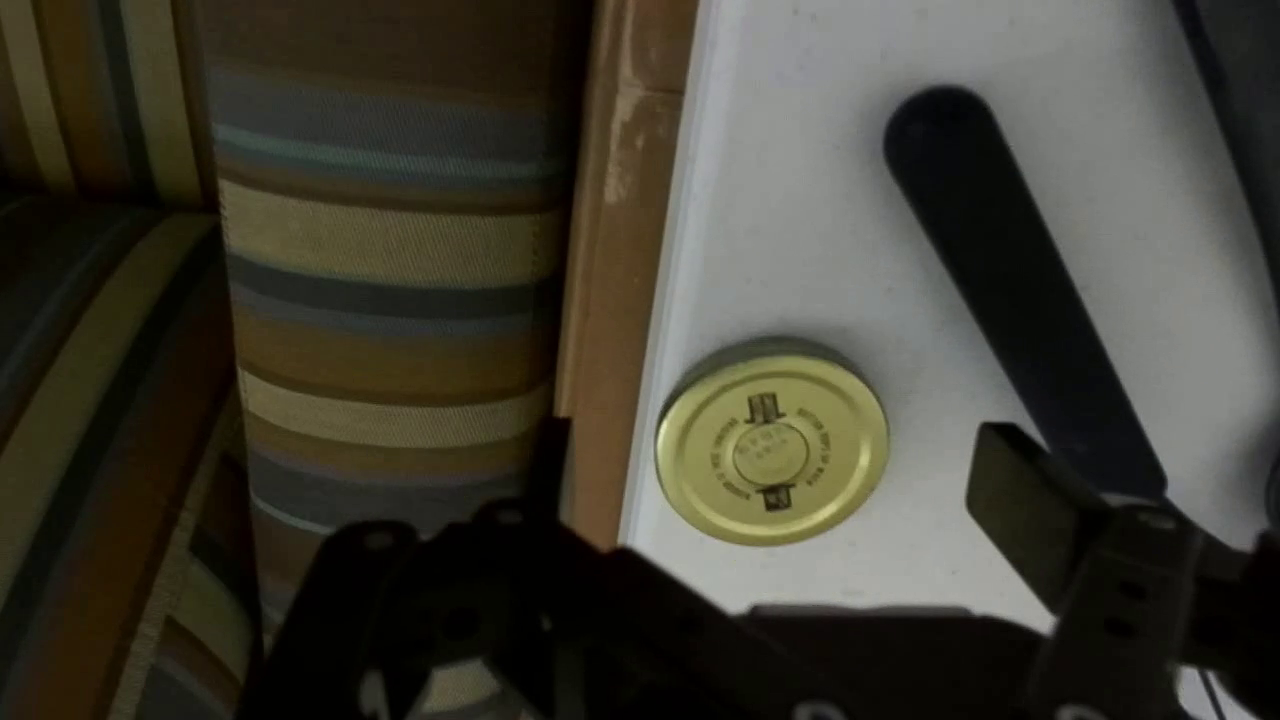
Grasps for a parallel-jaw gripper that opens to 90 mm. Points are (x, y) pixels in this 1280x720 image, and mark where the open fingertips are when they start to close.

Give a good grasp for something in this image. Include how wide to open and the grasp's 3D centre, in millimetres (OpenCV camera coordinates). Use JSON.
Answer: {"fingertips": [[624, 481], [921, 403]], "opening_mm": 90, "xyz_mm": [38, 24, 217]}

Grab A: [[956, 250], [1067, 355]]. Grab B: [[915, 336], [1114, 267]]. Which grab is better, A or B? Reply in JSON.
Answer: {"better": "B", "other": "too_narrow"}

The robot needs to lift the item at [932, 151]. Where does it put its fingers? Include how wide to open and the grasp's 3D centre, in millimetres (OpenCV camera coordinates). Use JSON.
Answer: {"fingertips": [[932, 350], [1101, 256]], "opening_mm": 47, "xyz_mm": [98, -16, 193]}

